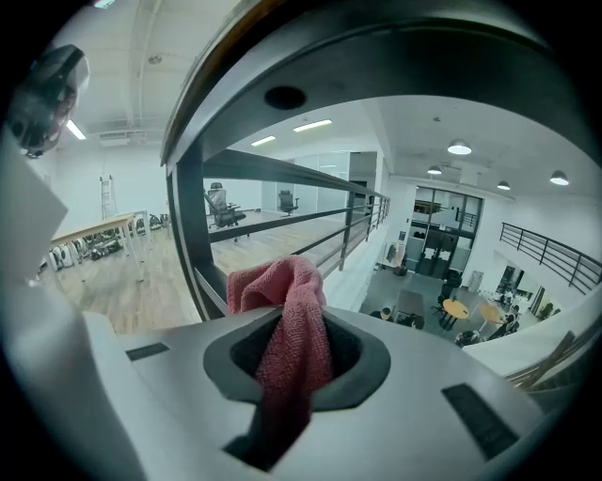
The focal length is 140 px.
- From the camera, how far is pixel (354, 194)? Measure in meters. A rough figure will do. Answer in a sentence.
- In camera coordinates, pixel (354, 194) has a depth of 1.30 meters.
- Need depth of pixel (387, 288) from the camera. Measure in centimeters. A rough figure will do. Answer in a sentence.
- Seen from the camera, pixel (387, 288) lies at a depth of 528 centimeters.
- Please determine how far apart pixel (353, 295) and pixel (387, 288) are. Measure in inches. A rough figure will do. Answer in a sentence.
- Taking depth into account, pixel (353, 295) and pixel (387, 288) are 214 inches apart.
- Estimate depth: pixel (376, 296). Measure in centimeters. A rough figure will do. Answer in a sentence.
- In this image, the depth of pixel (376, 296) is roughly 494 centimeters.
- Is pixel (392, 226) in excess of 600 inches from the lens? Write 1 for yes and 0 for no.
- 0
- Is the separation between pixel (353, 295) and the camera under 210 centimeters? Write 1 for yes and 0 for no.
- 1
